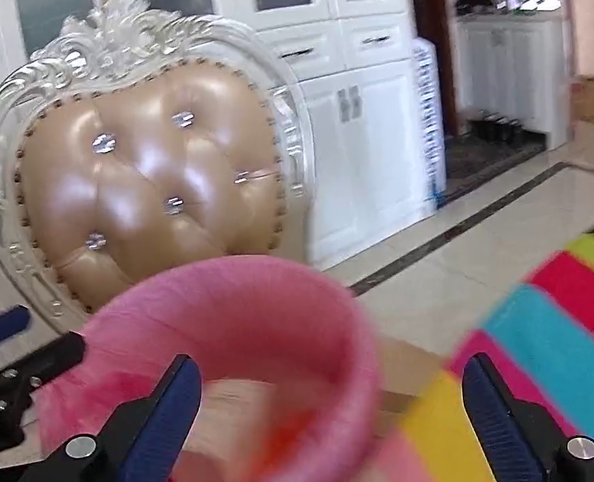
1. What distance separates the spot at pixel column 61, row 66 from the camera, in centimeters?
From the viewpoint of this photo, the spot at pixel column 61, row 66 is 52.7 centimeters away.
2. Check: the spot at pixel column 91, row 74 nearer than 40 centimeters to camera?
Nope
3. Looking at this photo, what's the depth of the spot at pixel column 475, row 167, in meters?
Seen from the camera, the spot at pixel column 475, row 167 lies at a depth of 2.520 meters.
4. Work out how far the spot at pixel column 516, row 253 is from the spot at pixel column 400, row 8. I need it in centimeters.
The spot at pixel column 400, row 8 lies at a distance from the spot at pixel column 516, row 253 of about 117.6 centimeters.
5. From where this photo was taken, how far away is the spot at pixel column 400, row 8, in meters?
The range from the camera to the spot at pixel column 400, row 8 is 1.625 meters.
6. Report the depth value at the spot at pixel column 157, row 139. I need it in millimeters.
The camera is separated from the spot at pixel column 157, row 139 by 583 millimeters.
